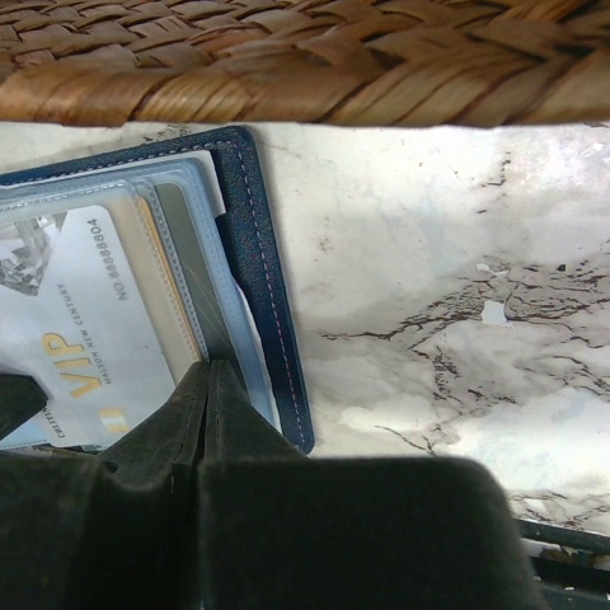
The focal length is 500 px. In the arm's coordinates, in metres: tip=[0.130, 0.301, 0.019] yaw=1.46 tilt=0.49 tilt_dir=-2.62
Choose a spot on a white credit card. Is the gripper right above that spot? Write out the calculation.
White credit card: at (42, 286)
Spot straight below the gripper: (223, 356)
Offset right in the picture ≈ -0.048 m
Offset up in the picture ≈ 0.027 m
Picture right, in the arm's axes = (cos(yaw), sin(yaw)) = (cos(1.46), sin(1.46)) = (0.111, 0.994)
Picture up, in the arm's axes = (-sin(yaw), cos(yaw)) = (-0.994, 0.111)
Move = offset right · picture right + offset up · picture up = -0.048 · (0.111, 0.994) + 0.027 · (-0.994, 0.111) = (-0.032, -0.045) m
New position = tip + move = (0.130, 0.301) + (-0.032, -0.045) = (0.098, 0.256) m
Distance to move = √((-0.032)² + (-0.045)²) = 0.055 m
Lined up (within 0.02 m)? 0.055 ≥ 0.02, so no
